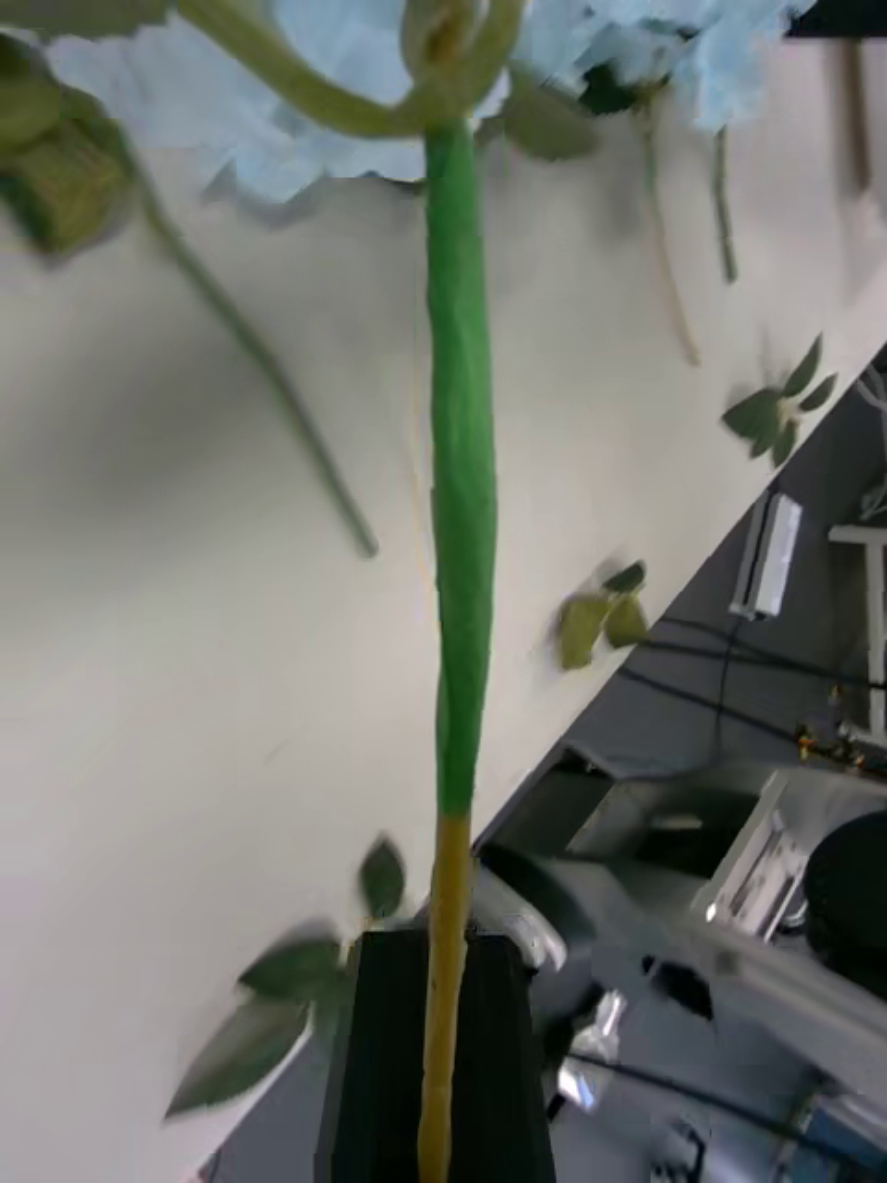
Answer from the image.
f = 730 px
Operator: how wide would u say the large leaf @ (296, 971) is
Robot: 1 in
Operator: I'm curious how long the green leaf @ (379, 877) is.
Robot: 2 in
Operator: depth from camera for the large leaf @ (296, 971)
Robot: 14 in
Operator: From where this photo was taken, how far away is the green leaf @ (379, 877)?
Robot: 16 in
